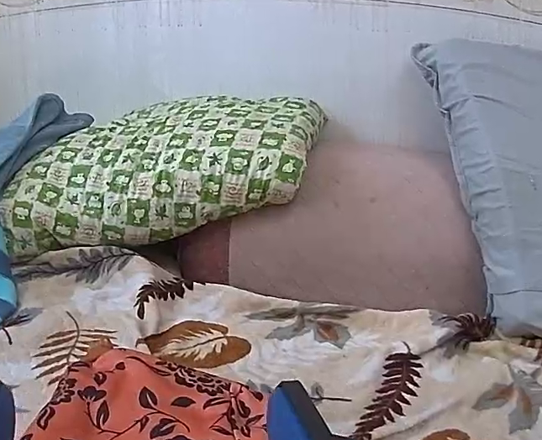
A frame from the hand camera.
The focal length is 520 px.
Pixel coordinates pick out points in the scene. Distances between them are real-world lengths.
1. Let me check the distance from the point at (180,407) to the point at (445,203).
57.6cm.
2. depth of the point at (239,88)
111.4cm.
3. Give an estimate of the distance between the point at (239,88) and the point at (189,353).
64.9cm.
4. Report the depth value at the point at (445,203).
85.0cm.
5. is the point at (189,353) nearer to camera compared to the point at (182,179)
Yep.
